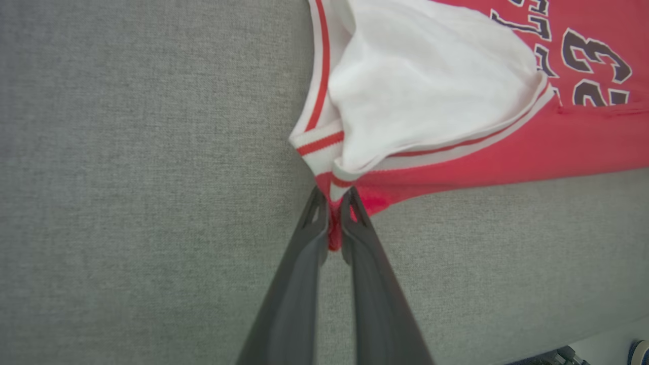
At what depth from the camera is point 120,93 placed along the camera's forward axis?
120mm

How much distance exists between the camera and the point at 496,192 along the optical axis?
0.516 ft

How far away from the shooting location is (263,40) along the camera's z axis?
137 millimetres

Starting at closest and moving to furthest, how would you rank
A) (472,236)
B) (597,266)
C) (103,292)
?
(103,292) < (472,236) < (597,266)

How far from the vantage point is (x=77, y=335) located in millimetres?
108

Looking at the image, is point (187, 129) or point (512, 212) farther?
point (512, 212)

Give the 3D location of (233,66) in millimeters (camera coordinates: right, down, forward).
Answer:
(-48, -58, 132)

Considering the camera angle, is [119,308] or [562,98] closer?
[119,308]

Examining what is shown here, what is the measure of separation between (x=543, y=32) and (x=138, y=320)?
12.26 inches

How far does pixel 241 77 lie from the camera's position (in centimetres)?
13.2

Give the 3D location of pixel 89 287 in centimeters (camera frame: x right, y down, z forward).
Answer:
(-11.0, 5.4, 11.1)

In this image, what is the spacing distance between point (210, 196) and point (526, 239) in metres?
0.198

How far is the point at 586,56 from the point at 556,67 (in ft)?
0.127

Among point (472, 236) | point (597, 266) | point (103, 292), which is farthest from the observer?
point (597, 266)

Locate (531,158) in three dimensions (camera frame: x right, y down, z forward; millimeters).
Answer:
(127, -9, 148)

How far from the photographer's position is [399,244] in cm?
14.2

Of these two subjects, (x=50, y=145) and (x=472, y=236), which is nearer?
(x=50, y=145)

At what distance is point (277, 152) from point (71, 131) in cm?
9.9

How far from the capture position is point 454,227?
15.0 cm

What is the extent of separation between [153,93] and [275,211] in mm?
86

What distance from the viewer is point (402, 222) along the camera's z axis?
14.3 centimetres

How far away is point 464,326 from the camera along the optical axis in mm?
150

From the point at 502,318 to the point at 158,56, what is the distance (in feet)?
0.844
